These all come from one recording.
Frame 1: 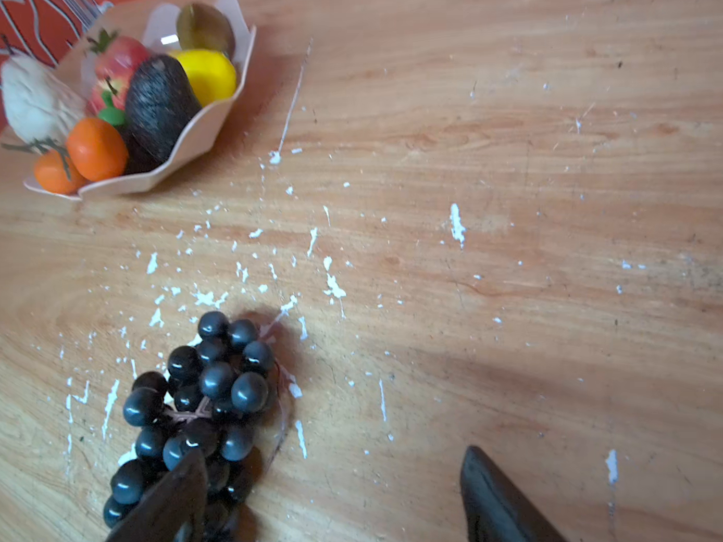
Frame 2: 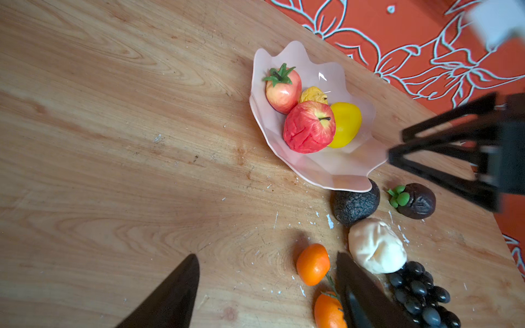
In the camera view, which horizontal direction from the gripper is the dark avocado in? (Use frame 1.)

left

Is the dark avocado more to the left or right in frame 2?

right

